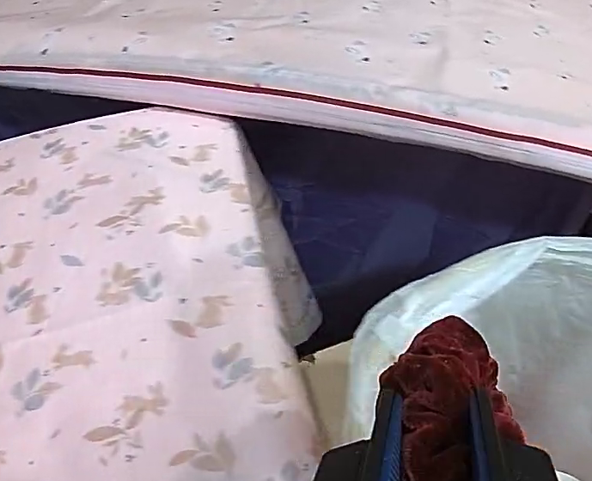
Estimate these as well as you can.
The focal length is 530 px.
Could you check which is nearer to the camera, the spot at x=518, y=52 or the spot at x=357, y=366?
the spot at x=357, y=366

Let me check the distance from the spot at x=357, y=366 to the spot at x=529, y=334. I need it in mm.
approx. 164 millimeters

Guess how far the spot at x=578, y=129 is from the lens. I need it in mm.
approx. 363 millimeters

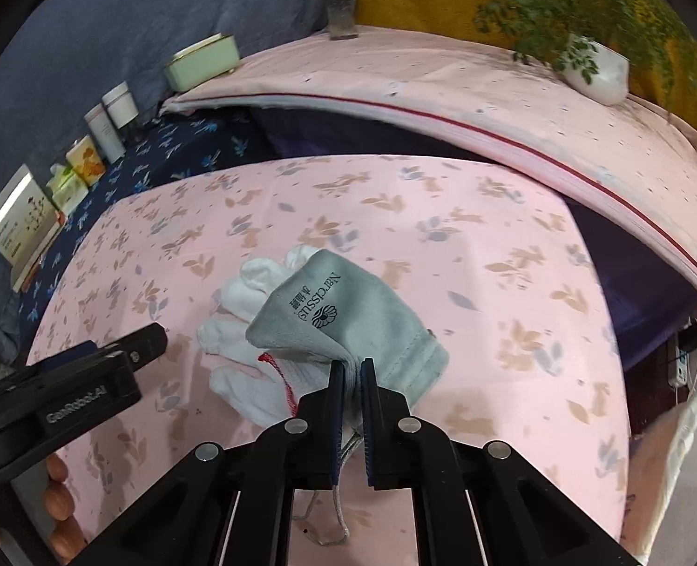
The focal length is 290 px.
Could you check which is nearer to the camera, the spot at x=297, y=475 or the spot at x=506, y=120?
the spot at x=297, y=475

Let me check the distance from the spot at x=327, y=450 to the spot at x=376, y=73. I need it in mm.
approx. 467 millimeters

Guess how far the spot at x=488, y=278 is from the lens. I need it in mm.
approx. 178 millimeters

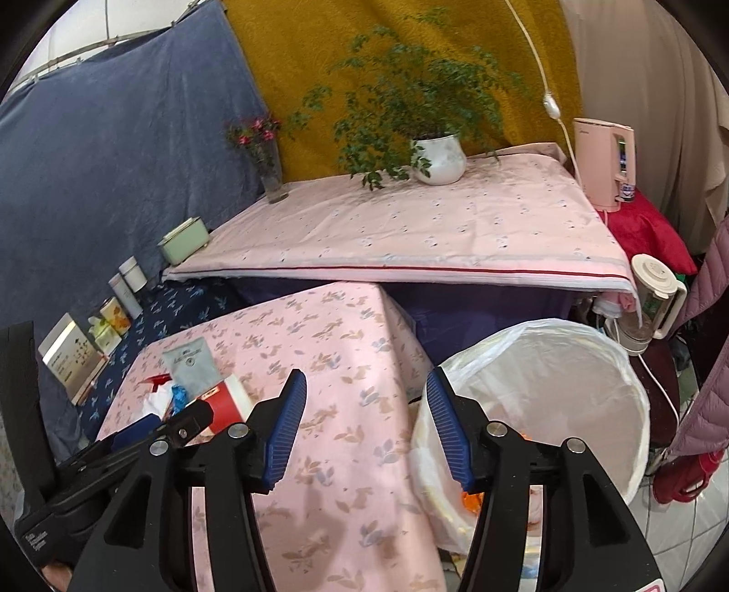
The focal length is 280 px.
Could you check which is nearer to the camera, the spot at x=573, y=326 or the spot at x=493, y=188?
the spot at x=573, y=326

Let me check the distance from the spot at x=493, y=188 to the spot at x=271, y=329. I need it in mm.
approx. 602 millimeters

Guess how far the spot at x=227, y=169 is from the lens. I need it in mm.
approx. 1074 millimeters

